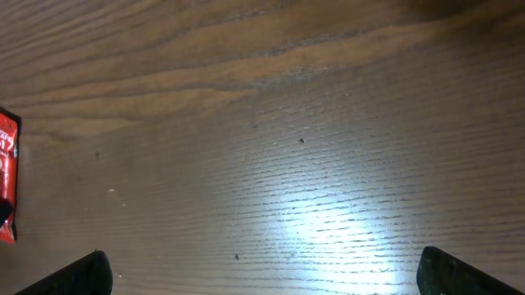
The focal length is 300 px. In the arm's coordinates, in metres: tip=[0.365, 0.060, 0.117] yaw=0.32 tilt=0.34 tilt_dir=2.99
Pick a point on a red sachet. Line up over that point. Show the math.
Red sachet: at (4, 121)
Spot straight below the gripper: (314, 168)
Gap right in the picture: about -0.295 m
Gap up in the picture: about 0.023 m
Picture right, in the arm's axes = (cos(yaw), sin(yaw)) = (cos(0.32), sin(0.32)) = (0.949, 0.315)
Picture up, in the arm's axes = (-sin(yaw), cos(yaw)) = (-0.315, 0.949)
Move = gap right * picture right + gap up * picture up = -0.295 * (0.949, 0.315) + 0.023 * (-0.315, 0.949) = (-0.287, -0.071) m
Goal = tip + move = (0.365, 0.060) + (-0.287, -0.071) = (0.078, -0.011) m
Length of the move = sqrt((-0.287)^2 + (-0.071)^2) = 0.296 m
Lined up before the move (within 0.02 m)? 0.296 >= 0.02, so no
